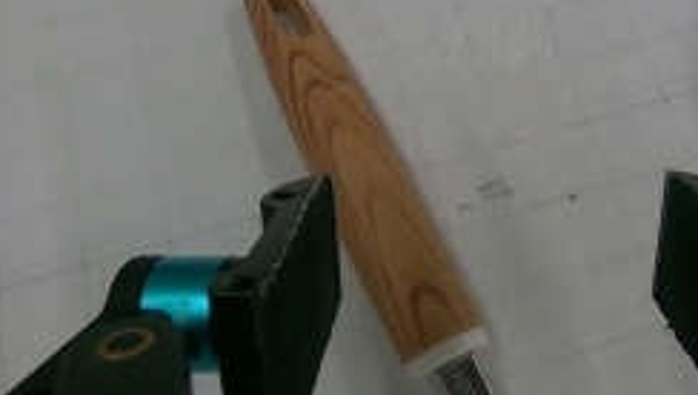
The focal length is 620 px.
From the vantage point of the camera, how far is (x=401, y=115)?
0.579 feet

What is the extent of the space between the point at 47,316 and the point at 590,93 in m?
0.159

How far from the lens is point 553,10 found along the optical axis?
0.591 feet

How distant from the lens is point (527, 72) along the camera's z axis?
17.5cm

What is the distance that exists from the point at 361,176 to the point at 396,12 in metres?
0.063

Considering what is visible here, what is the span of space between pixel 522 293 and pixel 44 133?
0.143m

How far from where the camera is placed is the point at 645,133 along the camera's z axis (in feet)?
0.539

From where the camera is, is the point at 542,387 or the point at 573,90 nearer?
the point at 542,387

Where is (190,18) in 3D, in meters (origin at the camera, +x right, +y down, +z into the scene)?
(-0.047, -0.054, 0.197)

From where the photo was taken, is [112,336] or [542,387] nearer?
[112,336]

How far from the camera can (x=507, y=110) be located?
0.566 feet

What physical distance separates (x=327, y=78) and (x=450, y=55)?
41mm

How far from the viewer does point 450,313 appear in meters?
0.137

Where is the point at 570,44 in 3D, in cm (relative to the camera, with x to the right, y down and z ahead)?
(6.5, -4.5, 17.6)

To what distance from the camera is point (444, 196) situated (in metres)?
0.168

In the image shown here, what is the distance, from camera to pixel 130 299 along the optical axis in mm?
84

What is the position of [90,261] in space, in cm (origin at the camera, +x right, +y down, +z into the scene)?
(-6.8, 1.7, 17.7)

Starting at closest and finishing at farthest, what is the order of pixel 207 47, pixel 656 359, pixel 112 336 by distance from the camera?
pixel 112 336, pixel 656 359, pixel 207 47

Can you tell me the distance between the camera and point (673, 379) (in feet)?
0.473

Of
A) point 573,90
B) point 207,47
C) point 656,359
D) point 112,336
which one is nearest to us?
point 112,336

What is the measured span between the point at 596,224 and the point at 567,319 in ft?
0.087

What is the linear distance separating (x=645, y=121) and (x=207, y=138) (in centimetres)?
12.4

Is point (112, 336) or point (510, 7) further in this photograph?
point (510, 7)
